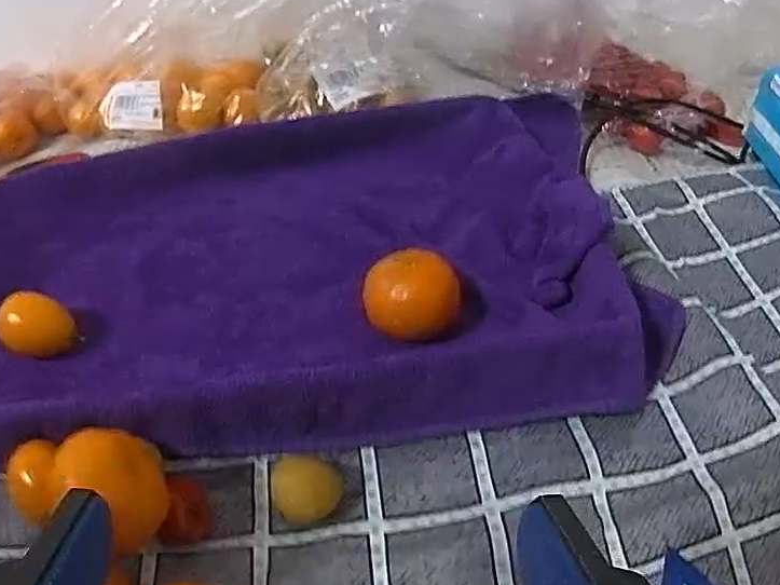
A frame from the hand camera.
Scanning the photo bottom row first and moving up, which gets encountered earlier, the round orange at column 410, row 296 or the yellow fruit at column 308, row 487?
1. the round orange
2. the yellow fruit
2.
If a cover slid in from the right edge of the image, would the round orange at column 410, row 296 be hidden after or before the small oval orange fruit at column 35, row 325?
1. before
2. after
1.
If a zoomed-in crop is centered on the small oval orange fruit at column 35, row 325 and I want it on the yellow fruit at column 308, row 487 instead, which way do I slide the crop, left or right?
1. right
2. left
1.
